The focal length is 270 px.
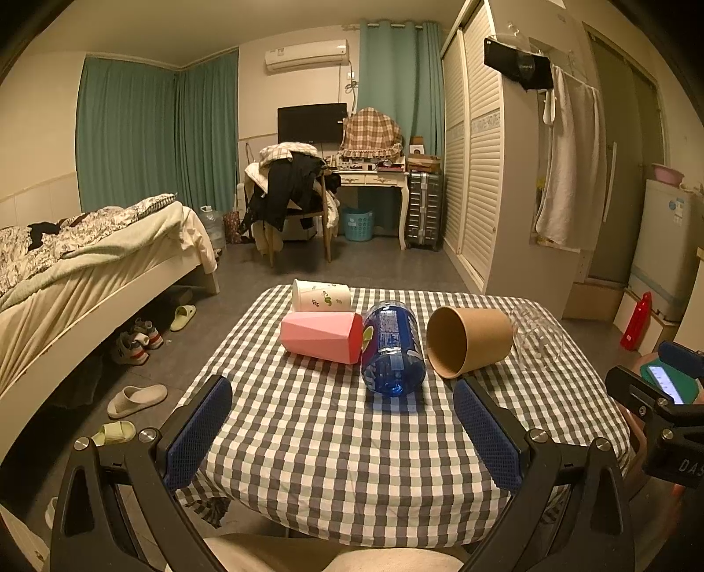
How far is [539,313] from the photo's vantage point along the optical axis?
0.435 metres

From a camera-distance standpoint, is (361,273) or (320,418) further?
(361,273)

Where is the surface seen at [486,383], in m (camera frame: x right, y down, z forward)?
(0.182, 0.103, 0.295)

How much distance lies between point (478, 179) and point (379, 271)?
39.13 inches

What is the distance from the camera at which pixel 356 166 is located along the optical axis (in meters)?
2.225

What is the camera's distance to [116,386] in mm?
865

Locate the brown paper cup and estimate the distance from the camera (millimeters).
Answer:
(469, 341), 267 millimeters

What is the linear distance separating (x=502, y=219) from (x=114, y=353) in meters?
2.038

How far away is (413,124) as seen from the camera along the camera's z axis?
2.226 metres

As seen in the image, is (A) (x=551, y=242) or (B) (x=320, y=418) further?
(A) (x=551, y=242)

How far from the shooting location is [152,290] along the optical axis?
1091 millimetres

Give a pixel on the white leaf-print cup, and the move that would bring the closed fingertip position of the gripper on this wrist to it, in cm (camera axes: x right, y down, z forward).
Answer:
[321,296], offset (-2.9, -4.2, 26.0)

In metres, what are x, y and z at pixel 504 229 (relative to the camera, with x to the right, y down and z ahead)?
(0.808, -0.362, 1.142)

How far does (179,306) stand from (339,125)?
7.294 feet

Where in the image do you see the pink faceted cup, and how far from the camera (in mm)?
[320, 337], 315 mm

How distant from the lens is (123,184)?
204.3cm

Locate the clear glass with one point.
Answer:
[539, 335]

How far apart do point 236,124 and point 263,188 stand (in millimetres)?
1767

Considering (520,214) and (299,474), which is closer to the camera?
(299,474)

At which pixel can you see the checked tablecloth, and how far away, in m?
[343, 440], 0.235 m

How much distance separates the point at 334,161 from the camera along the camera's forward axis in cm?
235.5

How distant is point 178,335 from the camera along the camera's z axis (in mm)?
1250

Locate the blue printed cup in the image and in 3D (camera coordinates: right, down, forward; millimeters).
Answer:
(393, 348), at (51, 46, 263)
